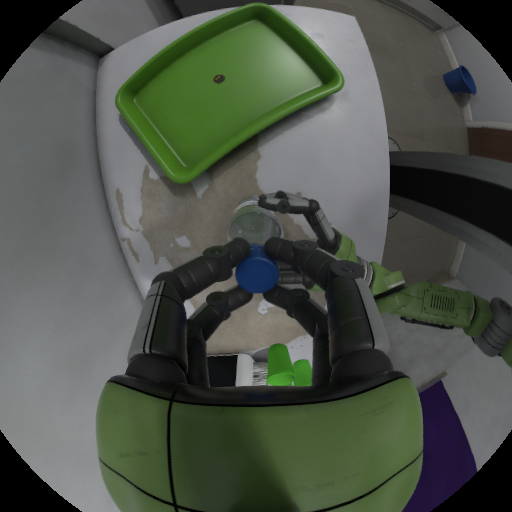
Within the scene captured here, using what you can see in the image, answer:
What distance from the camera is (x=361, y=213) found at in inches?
12.77

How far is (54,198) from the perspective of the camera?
0.164 meters

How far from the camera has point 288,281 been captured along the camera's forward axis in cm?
23.8

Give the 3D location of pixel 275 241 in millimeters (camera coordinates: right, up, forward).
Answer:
(12, 9, 117)

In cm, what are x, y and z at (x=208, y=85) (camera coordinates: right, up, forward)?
(-8.2, 29.4, 21.9)

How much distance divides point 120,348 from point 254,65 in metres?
0.607

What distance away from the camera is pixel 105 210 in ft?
0.987

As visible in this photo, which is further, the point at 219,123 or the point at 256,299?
the point at 256,299

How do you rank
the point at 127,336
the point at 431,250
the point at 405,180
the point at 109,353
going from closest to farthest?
the point at 109,353 → the point at 127,336 → the point at 405,180 → the point at 431,250

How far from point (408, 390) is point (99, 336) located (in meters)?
0.415

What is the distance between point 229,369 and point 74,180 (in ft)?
1.879

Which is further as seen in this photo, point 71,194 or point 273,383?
point 273,383

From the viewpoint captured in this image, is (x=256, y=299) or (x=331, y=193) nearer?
(x=331, y=193)

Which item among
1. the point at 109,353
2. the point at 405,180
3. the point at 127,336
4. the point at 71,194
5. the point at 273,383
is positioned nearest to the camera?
the point at 71,194

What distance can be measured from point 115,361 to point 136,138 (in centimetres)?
44.5

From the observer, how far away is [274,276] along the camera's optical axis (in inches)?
5.00

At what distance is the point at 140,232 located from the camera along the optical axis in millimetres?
339

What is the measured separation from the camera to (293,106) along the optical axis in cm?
21.5

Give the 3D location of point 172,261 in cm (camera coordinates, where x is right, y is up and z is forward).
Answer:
(-17.7, -1.2, 36.9)

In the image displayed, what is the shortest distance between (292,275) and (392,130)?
4.386 ft

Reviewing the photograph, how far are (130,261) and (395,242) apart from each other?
1583 mm

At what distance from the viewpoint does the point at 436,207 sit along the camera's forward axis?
426 mm

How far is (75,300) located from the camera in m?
0.205
